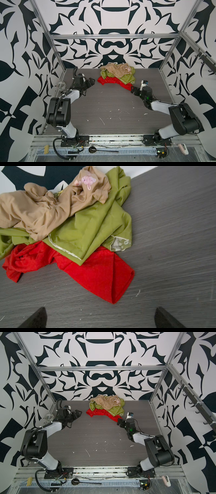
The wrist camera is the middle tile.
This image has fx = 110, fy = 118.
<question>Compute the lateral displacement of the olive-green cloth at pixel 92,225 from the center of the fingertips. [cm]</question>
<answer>Estimate: 1.7 cm to the left.</answer>
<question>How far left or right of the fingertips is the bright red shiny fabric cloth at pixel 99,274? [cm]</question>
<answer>Best guess: 0.3 cm to the left.</answer>
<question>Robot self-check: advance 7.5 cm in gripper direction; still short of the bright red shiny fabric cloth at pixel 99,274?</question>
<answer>yep</answer>
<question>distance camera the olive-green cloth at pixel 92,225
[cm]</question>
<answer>22.6 cm.</answer>
